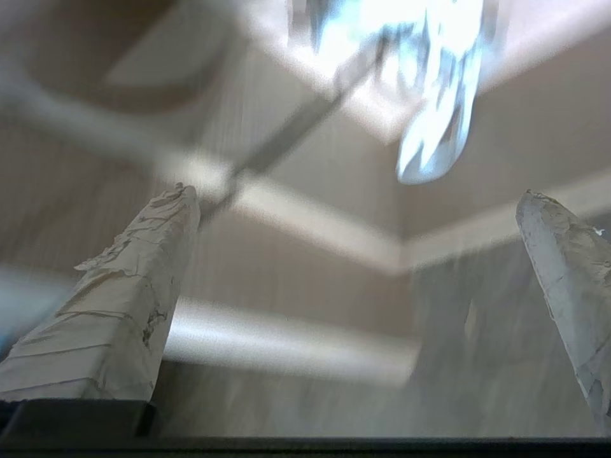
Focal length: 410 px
Depth-wise, which is further back, pixel (351,105) or pixel (188,26)?
Options: pixel (188,26) | pixel (351,105)
-> pixel (351,105)
Tell me how far it is between pixel (430,401) and pixel (264,287).
Options: 251 mm | 477 mm
-> 251 mm
How far is pixel (430,401) from me, looking through this camera?
Options: 1236 mm | 395 mm | 224 mm | 699 mm
-> 395 mm
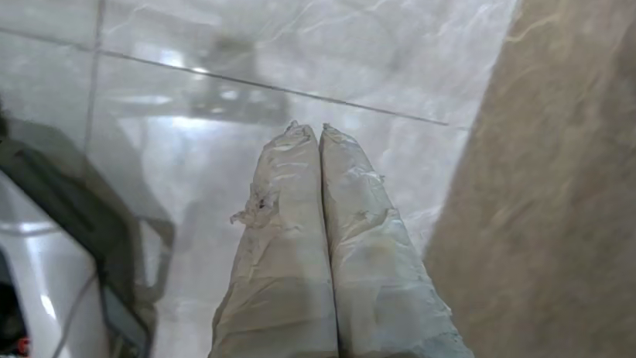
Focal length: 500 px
Depth-wise, which is further back, pixel (412,149) or pixel (591,35)?
Options: pixel (412,149) | pixel (591,35)
-> pixel (412,149)
Tell me how far it is between pixel (312,113) and pixel (608,122).
Options: 380 mm | 567 mm
-> 380 mm
How far is pixel (391,56) from me, looking through this camera?
Options: 747 mm | 346 mm
-> 747 mm
